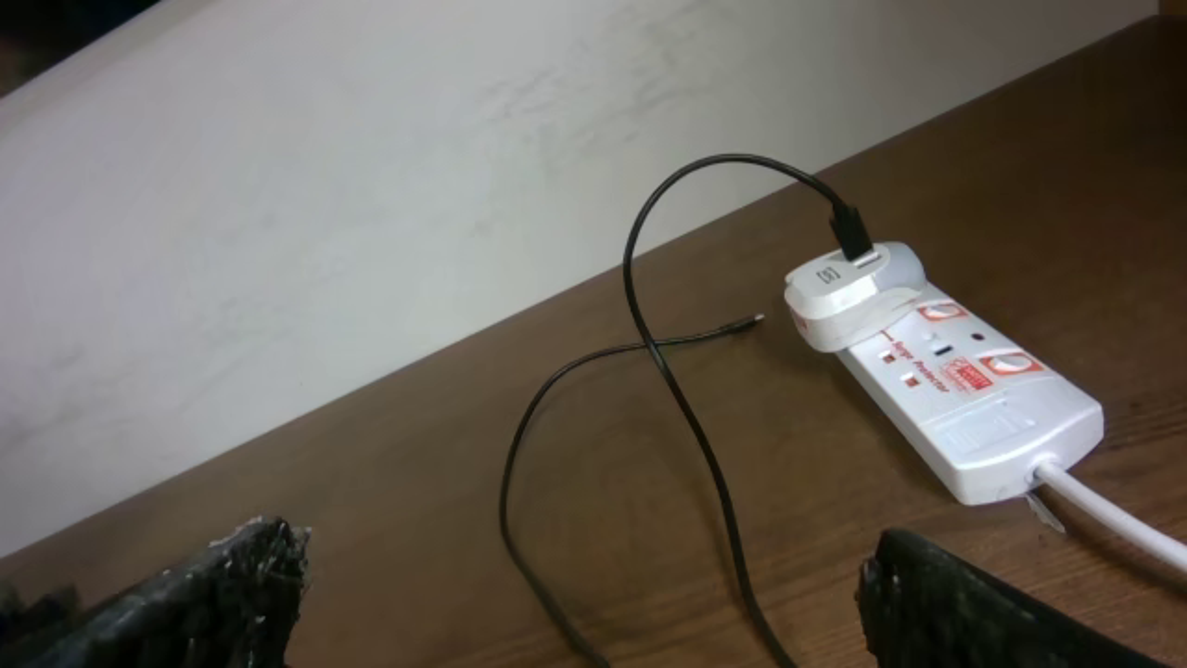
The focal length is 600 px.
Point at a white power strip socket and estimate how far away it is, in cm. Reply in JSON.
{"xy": [991, 416], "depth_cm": 25.5}
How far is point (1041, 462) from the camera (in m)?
0.239
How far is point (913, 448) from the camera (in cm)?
29.0
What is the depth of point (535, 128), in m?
0.557
